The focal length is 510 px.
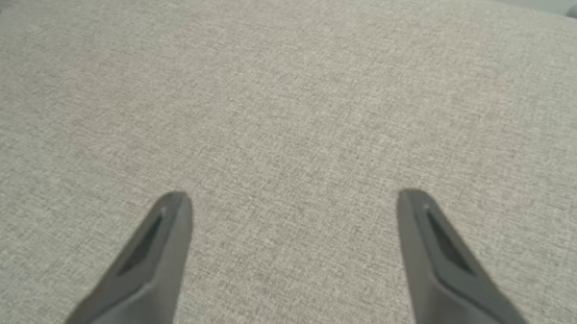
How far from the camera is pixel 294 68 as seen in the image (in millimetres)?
289

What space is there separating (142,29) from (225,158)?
13.6 cm

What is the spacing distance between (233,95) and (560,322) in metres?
0.180

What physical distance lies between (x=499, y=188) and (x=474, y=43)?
0.125m

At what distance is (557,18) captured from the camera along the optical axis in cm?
35.2

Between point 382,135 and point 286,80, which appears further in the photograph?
point 286,80

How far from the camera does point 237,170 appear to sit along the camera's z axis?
0.235 metres

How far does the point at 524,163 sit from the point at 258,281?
0.431 feet

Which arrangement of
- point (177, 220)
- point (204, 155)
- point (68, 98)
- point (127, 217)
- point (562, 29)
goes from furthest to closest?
point (562, 29), point (68, 98), point (204, 155), point (127, 217), point (177, 220)

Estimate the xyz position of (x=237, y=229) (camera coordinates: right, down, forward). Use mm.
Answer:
(-21, 28, 211)

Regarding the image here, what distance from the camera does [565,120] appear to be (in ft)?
0.838

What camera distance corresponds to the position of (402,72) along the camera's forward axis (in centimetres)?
28.5

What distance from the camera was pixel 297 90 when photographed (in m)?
0.275

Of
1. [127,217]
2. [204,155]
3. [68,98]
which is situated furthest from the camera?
[68,98]

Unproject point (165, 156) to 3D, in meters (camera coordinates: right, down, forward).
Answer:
(-0.059, -0.002, 0.243)

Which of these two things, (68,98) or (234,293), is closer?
(234,293)

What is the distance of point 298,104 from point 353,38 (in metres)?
0.075

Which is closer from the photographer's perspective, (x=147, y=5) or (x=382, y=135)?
(x=382, y=135)

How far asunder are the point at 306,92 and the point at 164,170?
0.087 m

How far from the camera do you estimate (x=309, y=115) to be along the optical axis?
0.260 m

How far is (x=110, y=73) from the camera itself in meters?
0.292

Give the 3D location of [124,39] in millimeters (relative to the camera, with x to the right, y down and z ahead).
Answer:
(-103, -77, 319)

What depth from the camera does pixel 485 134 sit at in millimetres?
247
